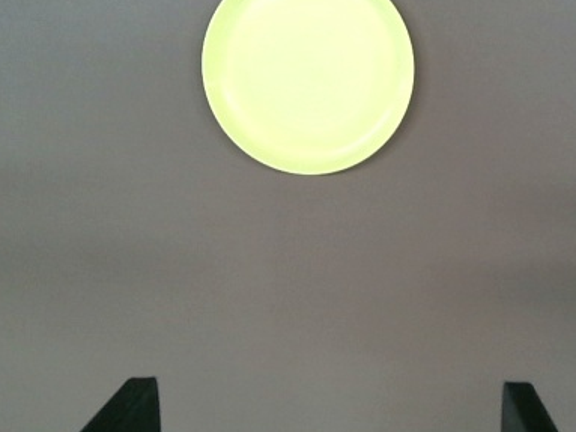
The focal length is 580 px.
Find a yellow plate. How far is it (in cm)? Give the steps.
Position in the image: (306, 57)
Edge pixels: (203, 66), (412, 66)
Size in pixels = 412 - 203 = 209 px
Physical size ≈ 18.1 cm
Depth = focal length * physical size / size in pixels = 580 * 18.1 / 209 = 50.2 cm
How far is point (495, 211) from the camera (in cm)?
54.4
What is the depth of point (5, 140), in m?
0.540
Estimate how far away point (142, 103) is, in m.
0.529
